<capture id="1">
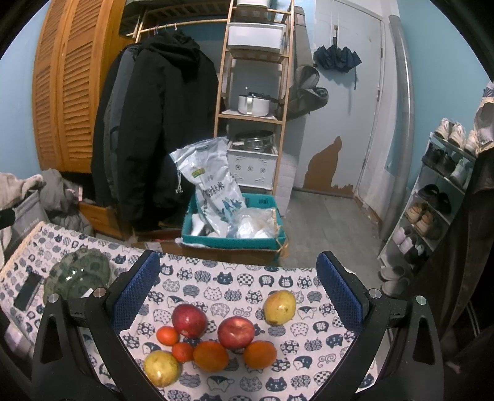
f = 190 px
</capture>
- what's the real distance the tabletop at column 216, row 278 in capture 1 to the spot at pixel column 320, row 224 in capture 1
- 110.3 centimeters
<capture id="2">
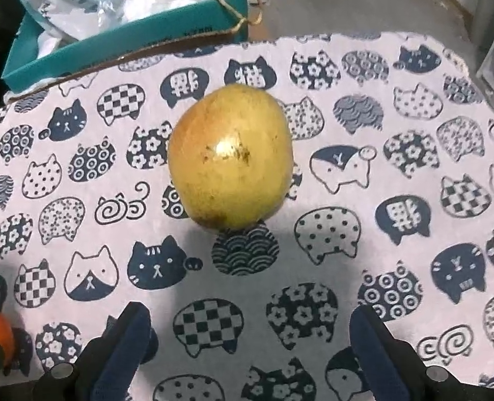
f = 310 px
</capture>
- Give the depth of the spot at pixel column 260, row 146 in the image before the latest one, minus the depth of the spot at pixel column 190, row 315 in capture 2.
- 71.7 centimeters
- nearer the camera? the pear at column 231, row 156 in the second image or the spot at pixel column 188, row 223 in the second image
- the pear at column 231, row 156 in the second image
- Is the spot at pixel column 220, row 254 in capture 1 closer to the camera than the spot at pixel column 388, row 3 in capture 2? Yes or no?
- yes
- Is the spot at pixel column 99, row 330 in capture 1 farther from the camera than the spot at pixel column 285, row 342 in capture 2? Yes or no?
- no
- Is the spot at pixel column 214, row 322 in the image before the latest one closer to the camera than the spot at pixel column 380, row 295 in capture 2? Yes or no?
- no
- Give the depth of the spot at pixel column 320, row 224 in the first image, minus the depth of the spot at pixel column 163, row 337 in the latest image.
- 115.7 centimeters
